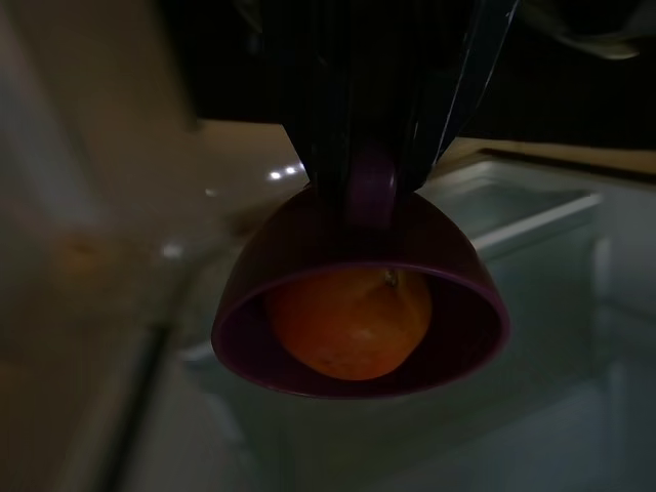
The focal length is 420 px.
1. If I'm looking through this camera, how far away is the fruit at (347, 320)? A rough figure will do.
10 centimetres from the camera.
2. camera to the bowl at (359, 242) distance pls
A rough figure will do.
It's about 8 centimetres away.
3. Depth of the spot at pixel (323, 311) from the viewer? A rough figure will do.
The depth is 10 centimetres.
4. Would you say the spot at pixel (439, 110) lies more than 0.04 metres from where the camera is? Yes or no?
yes
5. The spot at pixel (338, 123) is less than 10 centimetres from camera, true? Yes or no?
yes
